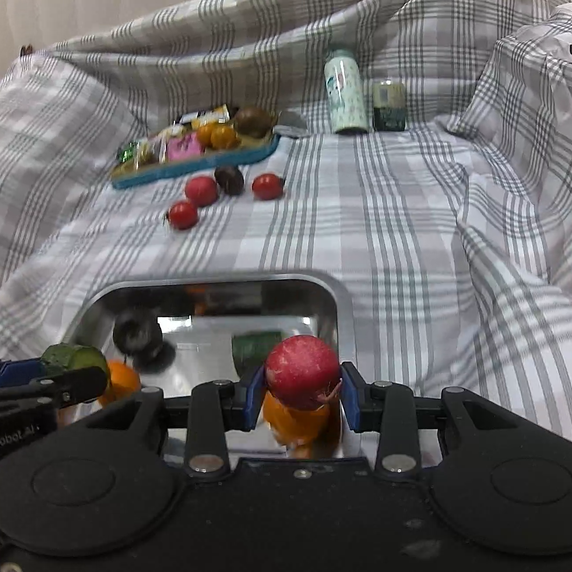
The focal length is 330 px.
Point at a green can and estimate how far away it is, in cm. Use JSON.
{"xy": [387, 94], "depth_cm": 47.1}
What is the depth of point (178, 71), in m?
0.50
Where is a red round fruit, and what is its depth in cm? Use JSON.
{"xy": [302, 368], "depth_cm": 12.6}
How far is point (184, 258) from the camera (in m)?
0.32
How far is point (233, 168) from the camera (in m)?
0.38
